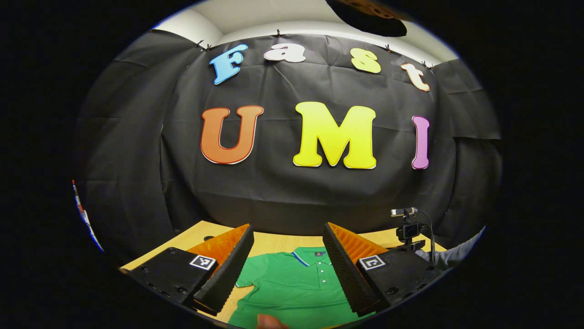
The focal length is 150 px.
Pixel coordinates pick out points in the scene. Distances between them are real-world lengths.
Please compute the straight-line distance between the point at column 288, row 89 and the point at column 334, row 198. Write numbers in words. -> fifty-five centimetres
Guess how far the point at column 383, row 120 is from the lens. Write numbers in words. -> fifty centimetres
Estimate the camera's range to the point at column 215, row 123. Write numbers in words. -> fifty-seven centimetres
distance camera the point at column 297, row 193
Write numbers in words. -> fifty-three centimetres
